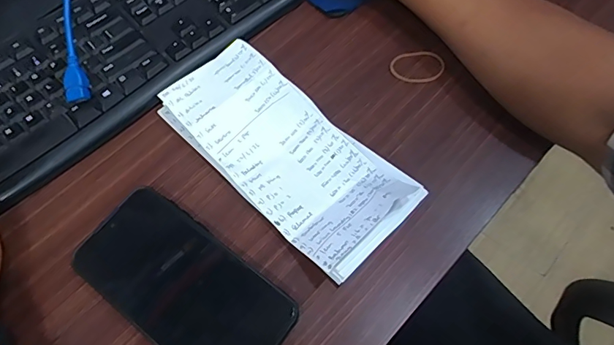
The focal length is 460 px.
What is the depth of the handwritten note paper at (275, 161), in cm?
36.2
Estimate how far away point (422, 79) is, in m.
0.411
